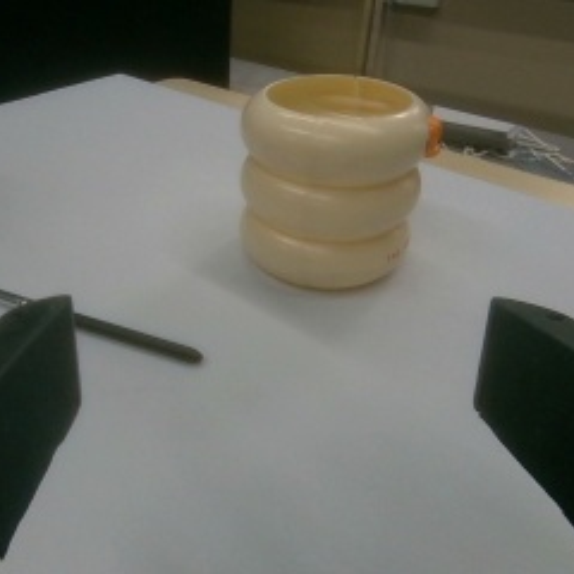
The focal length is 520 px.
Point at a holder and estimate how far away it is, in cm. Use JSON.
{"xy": [333, 180], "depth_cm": 25.2}
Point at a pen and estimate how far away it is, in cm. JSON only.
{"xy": [106, 326], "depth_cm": 26.8}
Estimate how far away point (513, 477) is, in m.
0.20
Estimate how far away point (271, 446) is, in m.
0.22
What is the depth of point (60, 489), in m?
0.20
